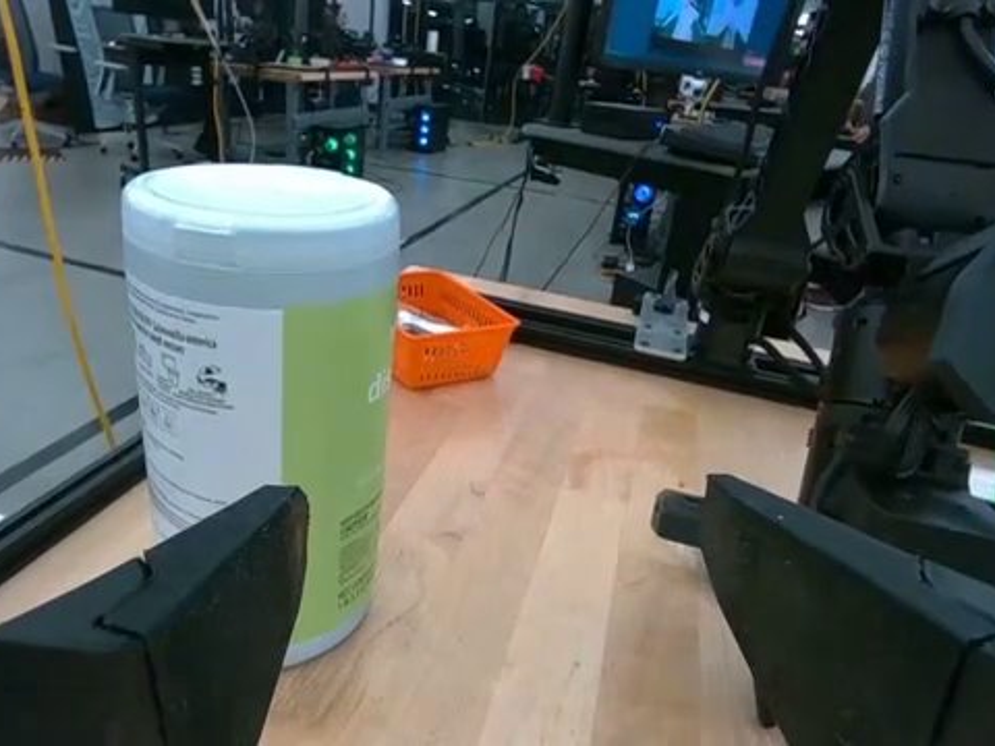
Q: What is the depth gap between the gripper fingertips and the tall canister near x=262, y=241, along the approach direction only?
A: 130 millimeters
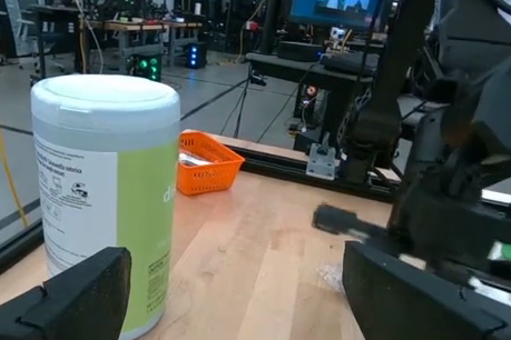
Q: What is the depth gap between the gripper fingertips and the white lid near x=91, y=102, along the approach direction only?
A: 135 millimeters
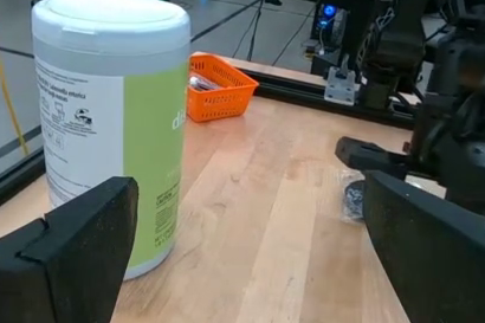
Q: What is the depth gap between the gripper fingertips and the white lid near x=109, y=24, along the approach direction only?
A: 136 millimeters
